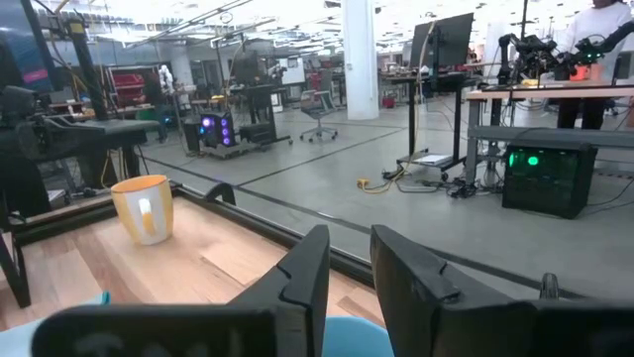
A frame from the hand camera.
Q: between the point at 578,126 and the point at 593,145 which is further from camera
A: The point at 578,126.
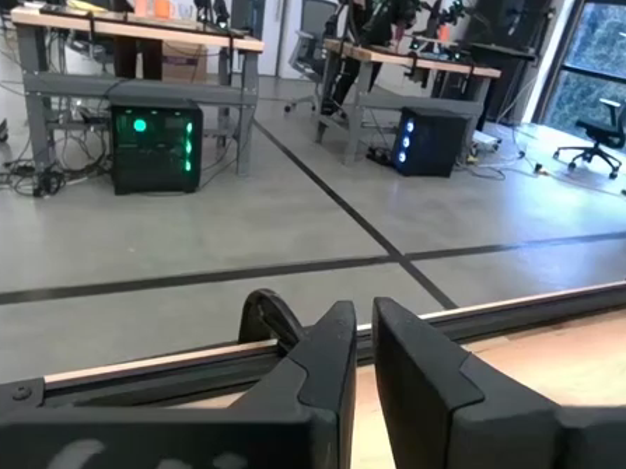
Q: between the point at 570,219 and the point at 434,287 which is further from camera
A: The point at 570,219.
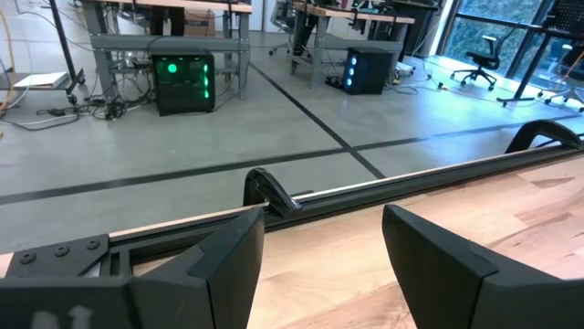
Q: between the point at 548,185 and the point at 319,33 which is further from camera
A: The point at 319,33.
